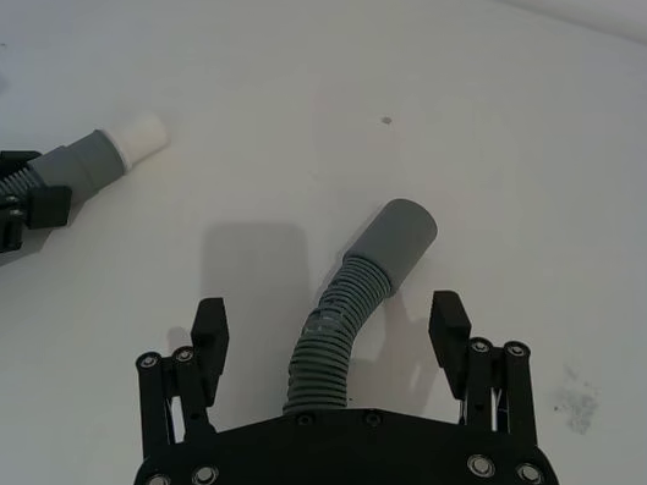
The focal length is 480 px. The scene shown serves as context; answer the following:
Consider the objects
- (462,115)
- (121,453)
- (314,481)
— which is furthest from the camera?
(462,115)

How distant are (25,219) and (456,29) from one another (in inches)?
10.31

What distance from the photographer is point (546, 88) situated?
0.906 ft

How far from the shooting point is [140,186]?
0.817 ft

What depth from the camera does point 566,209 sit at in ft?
0.796

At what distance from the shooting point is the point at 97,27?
30.6 cm

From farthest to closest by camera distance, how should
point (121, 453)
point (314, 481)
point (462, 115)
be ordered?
1. point (462, 115)
2. point (121, 453)
3. point (314, 481)

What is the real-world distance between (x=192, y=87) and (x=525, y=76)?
0.632 feet

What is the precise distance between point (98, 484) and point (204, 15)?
0.894 feet

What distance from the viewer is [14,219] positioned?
0.196 metres

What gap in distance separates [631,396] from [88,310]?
0.240 metres

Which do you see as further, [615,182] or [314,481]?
[615,182]

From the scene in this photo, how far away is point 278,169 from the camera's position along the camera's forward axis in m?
0.252

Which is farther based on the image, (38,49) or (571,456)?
(38,49)

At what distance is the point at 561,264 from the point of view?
231 millimetres

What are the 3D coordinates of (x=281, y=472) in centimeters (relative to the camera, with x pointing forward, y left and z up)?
(9.9, 0.9, -4.8)

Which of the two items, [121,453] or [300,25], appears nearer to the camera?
[121,453]

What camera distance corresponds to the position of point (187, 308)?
21.6 cm

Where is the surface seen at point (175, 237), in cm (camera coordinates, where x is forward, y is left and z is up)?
(23.4, 7.3, 0.2)

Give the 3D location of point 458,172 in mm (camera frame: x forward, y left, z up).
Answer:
(252, -69, 36)

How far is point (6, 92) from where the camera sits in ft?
0.934

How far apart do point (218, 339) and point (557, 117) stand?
22.0 cm

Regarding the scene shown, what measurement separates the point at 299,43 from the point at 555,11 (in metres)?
0.166
